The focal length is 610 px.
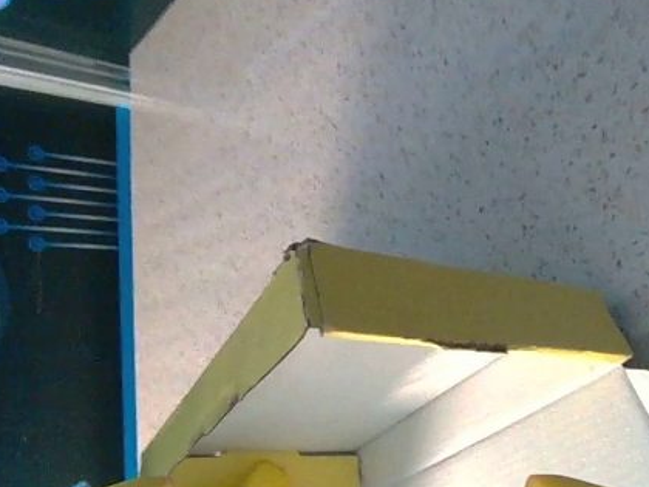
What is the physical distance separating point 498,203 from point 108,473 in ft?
2.040

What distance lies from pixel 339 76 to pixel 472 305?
0.820 feet

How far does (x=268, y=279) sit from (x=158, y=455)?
0.199 m

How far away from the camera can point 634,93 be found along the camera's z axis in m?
0.246

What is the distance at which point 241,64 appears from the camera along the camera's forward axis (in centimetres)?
52.0

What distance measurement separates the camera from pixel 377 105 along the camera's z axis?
37.5cm

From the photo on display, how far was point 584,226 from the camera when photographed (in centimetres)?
25.9

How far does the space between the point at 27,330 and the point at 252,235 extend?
14.48 inches

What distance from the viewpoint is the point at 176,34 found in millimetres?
635

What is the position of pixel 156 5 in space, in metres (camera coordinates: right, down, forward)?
(-0.176, -0.250, 0.655)

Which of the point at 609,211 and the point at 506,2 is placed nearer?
the point at 609,211

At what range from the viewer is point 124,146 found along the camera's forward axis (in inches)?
31.14

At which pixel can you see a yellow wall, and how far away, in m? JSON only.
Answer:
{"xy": [462, 311], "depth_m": 0.195}

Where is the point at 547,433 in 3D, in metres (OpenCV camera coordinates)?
(0.100, 0.085, 0.264)

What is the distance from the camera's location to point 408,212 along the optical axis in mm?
348

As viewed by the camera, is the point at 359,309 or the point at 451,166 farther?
the point at 451,166

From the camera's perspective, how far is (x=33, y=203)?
0.728 metres

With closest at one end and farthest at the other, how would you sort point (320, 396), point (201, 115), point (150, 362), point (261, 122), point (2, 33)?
point (320, 396) < point (261, 122) < point (201, 115) < point (150, 362) < point (2, 33)
